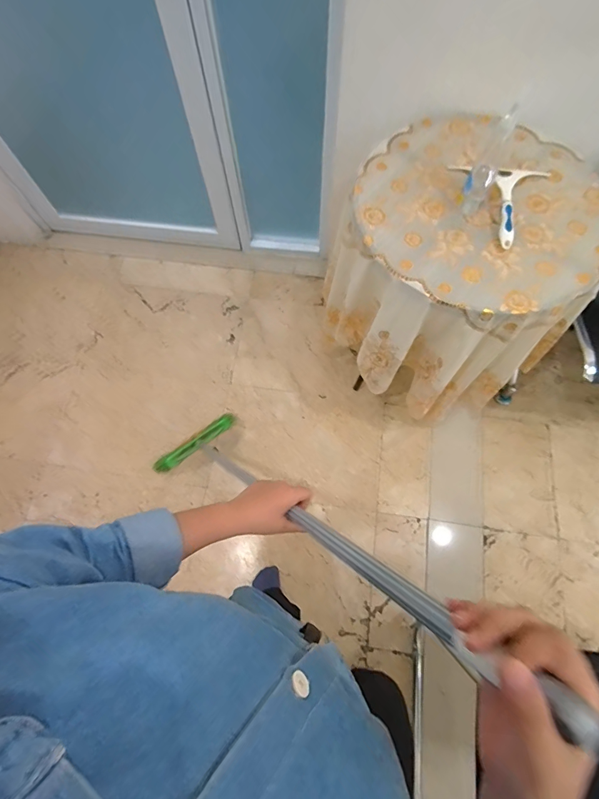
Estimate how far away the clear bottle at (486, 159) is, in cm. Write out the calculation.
Opposite edges: (517, 104), (463, 213)
Actual size ~ 25.1 cm
Size in pixels = sqrt((517 - 463)**2 + (213 - 104)**2) = 122 px
Focal length ~ 380 px
Distance = focal length * actual size / size in pixels = 380 * 25.1 / 122 = 78.2 cm
